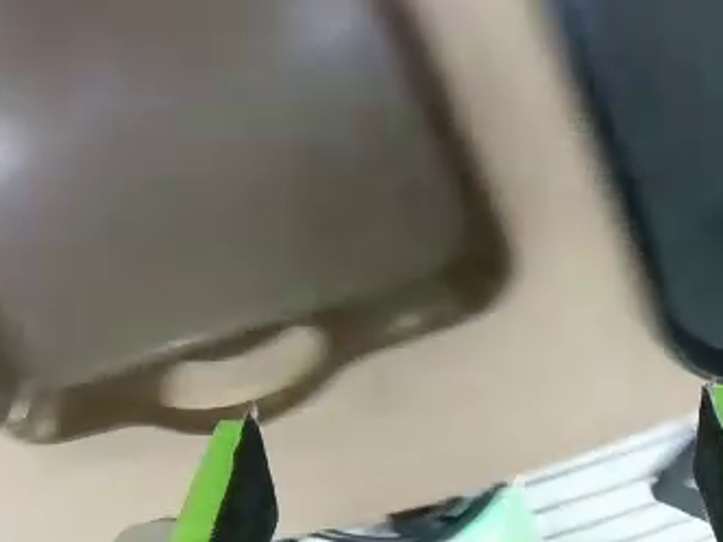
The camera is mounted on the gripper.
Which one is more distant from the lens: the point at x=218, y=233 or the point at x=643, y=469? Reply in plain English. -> Of the two, the point at x=218, y=233 and the point at x=643, y=469, the farther is the point at x=643, y=469.
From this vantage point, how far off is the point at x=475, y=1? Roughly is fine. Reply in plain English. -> From the viewpoint of this photo, the point at x=475, y=1 is 0.31 m away.
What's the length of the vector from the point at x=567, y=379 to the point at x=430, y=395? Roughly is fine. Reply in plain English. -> A straight line from the point at x=567, y=379 to the point at x=430, y=395 would be 0.07 m long.
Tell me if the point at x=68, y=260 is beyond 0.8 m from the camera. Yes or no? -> No
